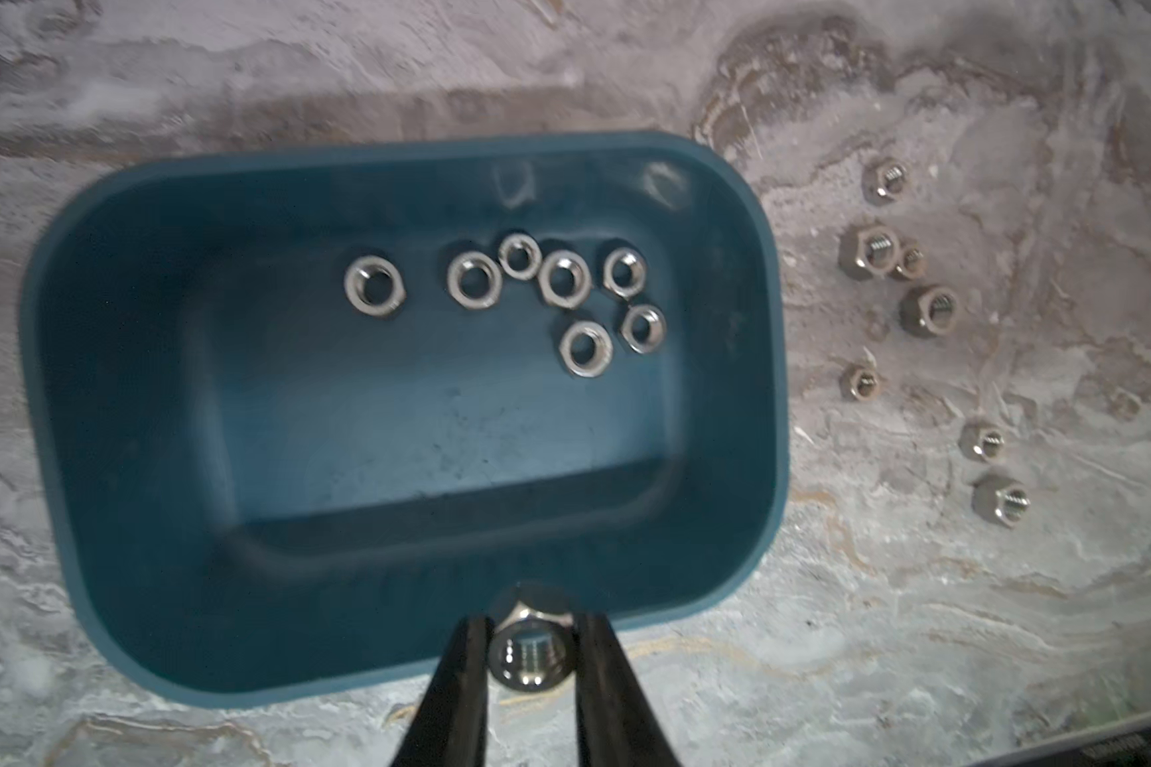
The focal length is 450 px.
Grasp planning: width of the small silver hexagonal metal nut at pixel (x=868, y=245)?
3.0 cm
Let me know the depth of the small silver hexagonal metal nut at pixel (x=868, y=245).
22.6 cm
